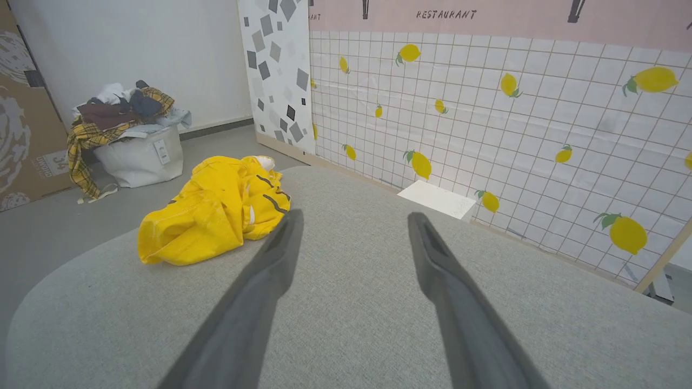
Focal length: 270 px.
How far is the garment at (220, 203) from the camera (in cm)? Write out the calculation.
Physical span ≈ 19.6 cm
Edges: (138, 236), (279, 180)
Span in the image = √((279 - 138)² + (236 - 180)²) = 152 px
Depth = focal length × physical span / span in the image = 270 × 19.6 / 152 = 34.8 cm
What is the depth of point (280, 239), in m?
0.093
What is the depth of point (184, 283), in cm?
30.0
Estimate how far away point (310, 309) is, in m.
0.267
